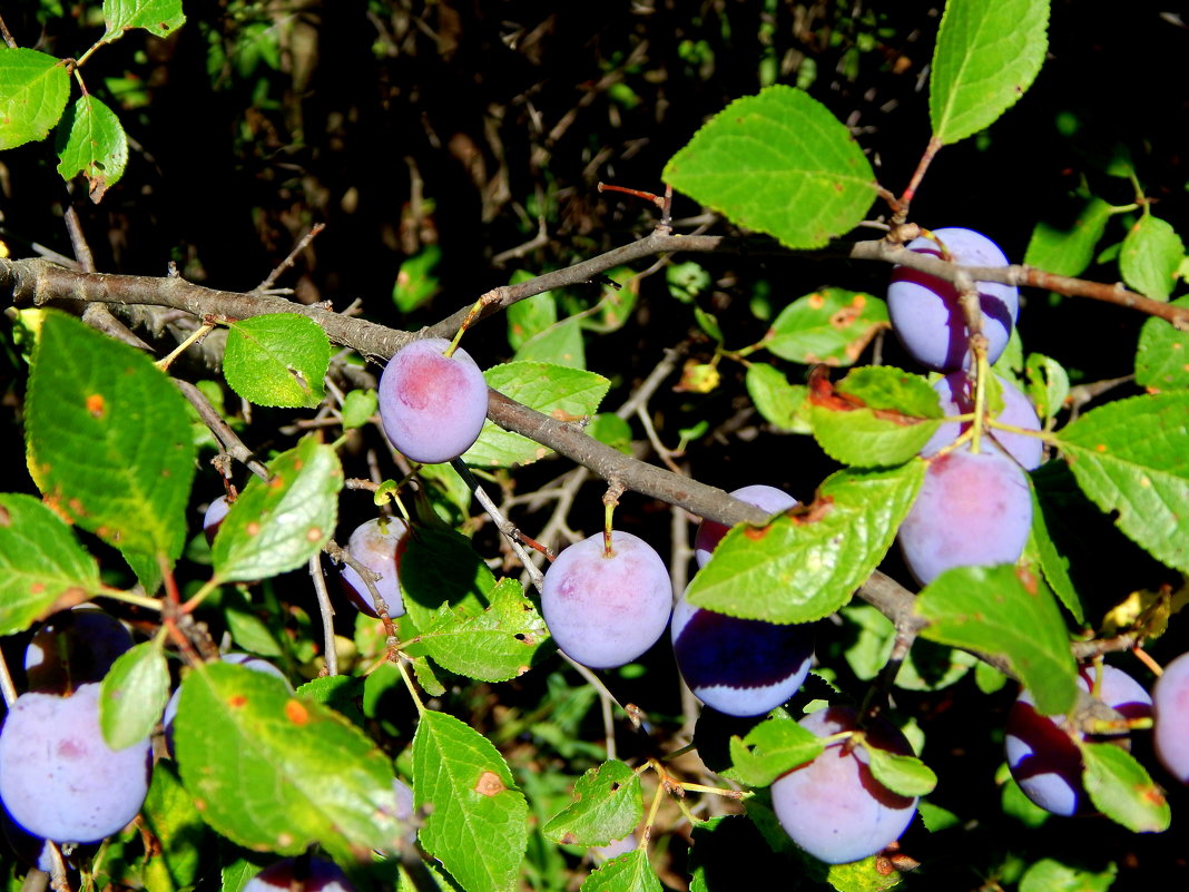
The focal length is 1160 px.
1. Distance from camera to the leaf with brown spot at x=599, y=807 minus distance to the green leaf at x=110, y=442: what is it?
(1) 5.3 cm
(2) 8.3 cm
2
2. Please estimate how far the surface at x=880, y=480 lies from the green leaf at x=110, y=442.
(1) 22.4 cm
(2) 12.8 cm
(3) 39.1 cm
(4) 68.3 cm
2
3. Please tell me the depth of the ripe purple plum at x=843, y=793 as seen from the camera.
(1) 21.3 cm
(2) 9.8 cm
1
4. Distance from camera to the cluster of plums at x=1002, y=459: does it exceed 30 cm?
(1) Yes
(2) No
2
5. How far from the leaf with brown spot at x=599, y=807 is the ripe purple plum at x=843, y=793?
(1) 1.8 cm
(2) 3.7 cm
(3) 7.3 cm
3
